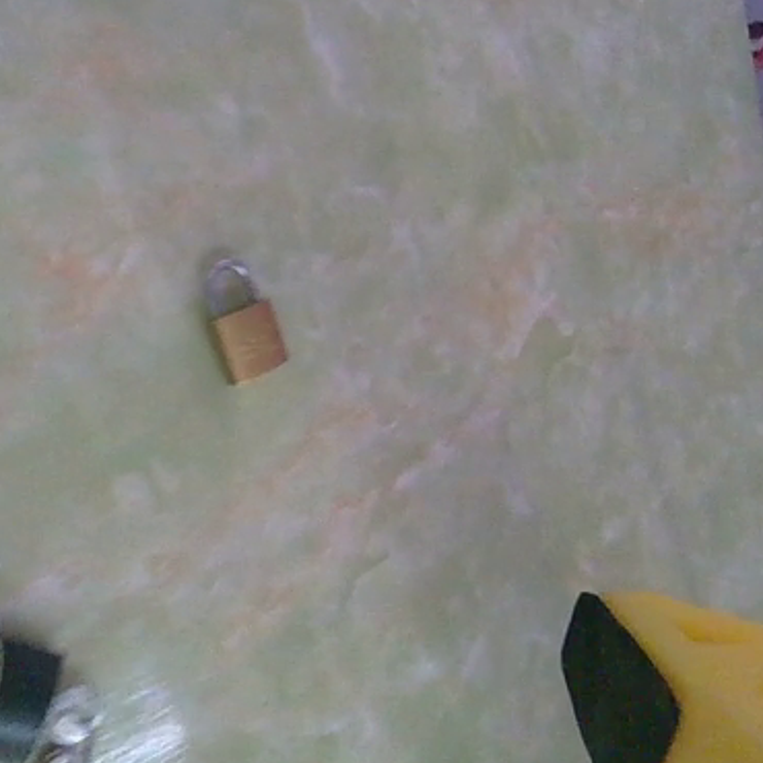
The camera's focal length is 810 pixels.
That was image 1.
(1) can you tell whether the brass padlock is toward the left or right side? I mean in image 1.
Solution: Left.
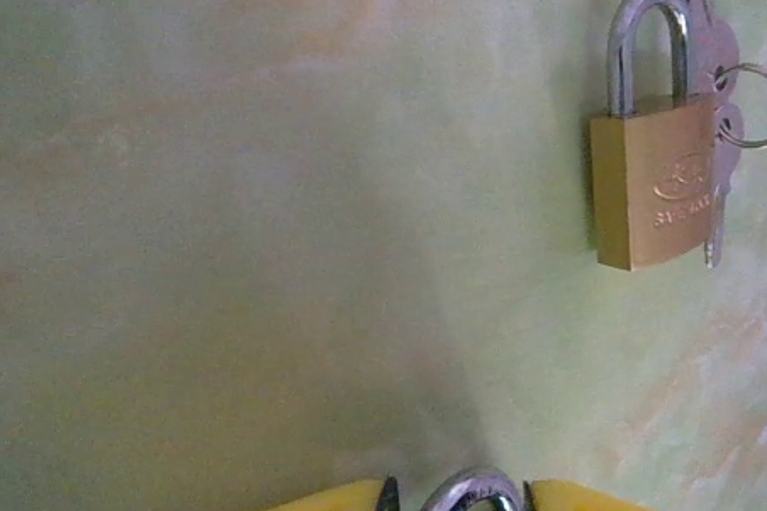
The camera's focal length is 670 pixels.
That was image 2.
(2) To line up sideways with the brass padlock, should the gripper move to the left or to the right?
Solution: Right.
